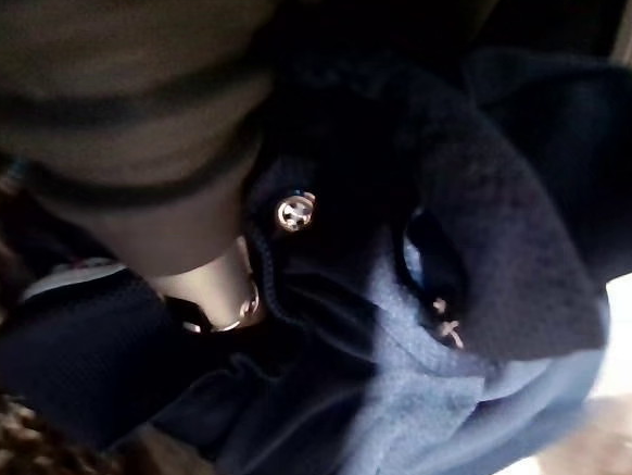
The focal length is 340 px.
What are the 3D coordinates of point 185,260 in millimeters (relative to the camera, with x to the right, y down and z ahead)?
(-30, 5, 77)

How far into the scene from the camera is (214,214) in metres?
0.073

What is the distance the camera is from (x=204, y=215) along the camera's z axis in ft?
0.235

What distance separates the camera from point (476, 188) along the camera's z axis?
0.068m

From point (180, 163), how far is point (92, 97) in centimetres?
1.6

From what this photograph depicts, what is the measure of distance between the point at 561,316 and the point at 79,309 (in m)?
0.107

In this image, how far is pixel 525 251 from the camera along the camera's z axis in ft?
0.224

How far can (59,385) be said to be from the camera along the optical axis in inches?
3.34

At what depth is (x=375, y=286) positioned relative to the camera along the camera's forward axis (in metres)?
0.076

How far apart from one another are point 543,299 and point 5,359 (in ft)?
0.404

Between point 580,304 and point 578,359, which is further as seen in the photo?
point 578,359

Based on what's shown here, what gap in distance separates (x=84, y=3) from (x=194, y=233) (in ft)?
0.139

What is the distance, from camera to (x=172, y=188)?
2.54 inches

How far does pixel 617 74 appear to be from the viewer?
0.256 feet

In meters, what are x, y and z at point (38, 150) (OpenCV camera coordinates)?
(-0.045, -0.014, 0.054)

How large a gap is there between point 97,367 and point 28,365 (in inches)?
0.61

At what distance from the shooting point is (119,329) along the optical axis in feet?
0.283

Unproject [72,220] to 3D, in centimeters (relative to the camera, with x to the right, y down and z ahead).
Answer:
(-4.7, -0.3, 6.5)

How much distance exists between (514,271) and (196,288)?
7.0 cm

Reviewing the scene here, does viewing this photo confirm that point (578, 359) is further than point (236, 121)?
Yes
